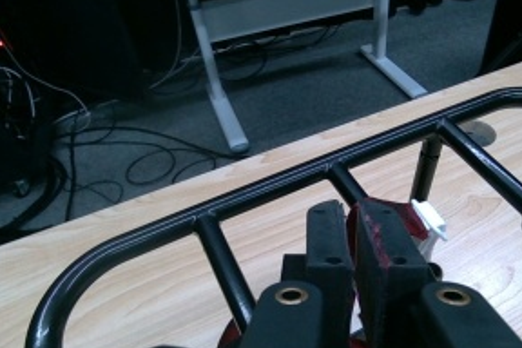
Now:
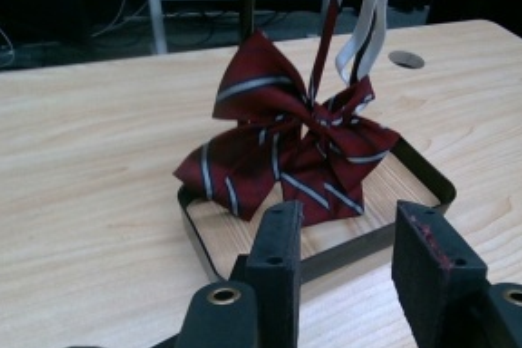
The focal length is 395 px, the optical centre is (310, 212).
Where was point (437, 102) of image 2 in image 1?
hidden
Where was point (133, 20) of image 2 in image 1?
[190, 62]
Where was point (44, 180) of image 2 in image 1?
out of view
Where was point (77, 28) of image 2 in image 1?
[137, 86]
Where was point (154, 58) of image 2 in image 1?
[182, 186]
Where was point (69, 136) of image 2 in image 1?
[92, 319]
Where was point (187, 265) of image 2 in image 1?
out of view
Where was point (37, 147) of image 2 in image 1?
hidden
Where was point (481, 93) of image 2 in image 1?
out of view
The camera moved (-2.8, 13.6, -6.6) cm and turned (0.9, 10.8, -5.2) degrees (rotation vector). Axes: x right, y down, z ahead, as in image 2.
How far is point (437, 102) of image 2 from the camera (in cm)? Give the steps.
Same point in image 1: hidden, so can't triangulate
Depth by eye ≈ 45.8 cm
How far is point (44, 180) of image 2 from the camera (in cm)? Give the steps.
Same point in image 1: out of view, so can't triangulate
Depth by eye ≈ 30.0 cm
